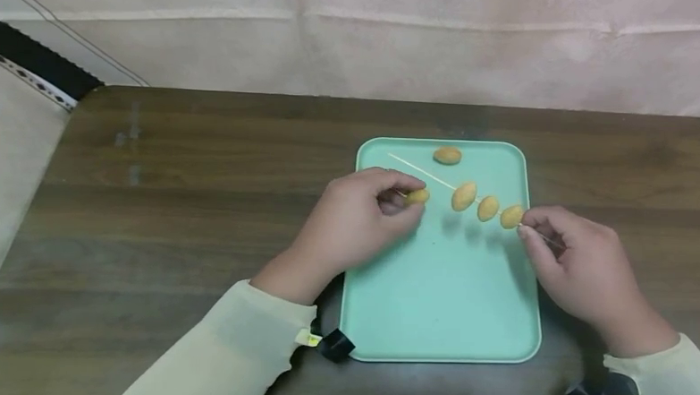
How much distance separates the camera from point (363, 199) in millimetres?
412

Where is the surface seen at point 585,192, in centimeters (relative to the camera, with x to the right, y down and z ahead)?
(30.9, -0.9, 51.6)

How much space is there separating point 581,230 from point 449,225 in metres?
0.177

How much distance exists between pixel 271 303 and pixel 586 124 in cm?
50.2

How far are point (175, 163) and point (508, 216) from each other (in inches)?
17.06

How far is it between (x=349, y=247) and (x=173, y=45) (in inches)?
14.12

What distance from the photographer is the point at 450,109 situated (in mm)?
606

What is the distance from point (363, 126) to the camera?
0.605 meters

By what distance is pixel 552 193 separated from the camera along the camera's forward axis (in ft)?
1.710

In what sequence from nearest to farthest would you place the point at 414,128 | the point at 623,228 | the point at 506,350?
the point at 506,350, the point at 623,228, the point at 414,128

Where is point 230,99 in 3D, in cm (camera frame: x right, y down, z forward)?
(-16.4, -15.3, 65.1)

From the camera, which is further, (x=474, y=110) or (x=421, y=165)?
(x=474, y=110)

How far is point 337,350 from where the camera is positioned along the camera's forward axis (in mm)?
397

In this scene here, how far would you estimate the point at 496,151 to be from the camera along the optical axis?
1.770ft

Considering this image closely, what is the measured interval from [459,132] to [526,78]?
0.119 metres

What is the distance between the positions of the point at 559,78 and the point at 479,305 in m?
0.334

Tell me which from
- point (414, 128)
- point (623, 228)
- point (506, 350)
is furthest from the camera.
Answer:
point (414, 128)

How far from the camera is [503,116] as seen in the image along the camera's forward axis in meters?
0.594

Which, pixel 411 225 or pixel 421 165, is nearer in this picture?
pixel 411 225

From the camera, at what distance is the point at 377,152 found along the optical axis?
0.556 meters

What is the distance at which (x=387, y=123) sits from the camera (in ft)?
1.978

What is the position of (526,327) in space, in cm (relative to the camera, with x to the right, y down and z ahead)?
(19.3, 16.0, 43.9)
